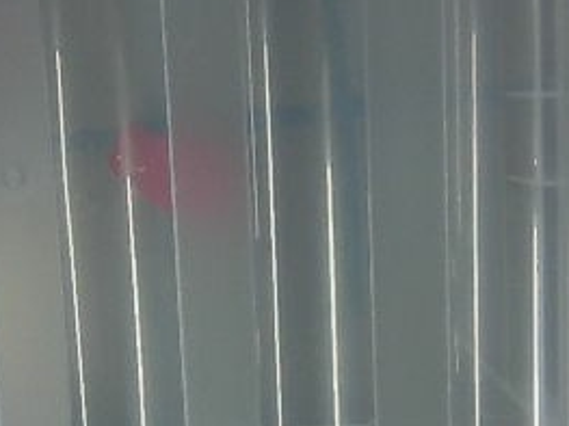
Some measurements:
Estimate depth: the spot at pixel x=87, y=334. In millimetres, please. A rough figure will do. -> 326 mm
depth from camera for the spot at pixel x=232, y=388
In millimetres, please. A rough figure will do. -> 328 mm
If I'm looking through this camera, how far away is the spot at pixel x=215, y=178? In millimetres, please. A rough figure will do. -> 317 mm
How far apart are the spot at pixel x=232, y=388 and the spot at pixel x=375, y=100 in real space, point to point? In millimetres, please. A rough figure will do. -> 104 mm
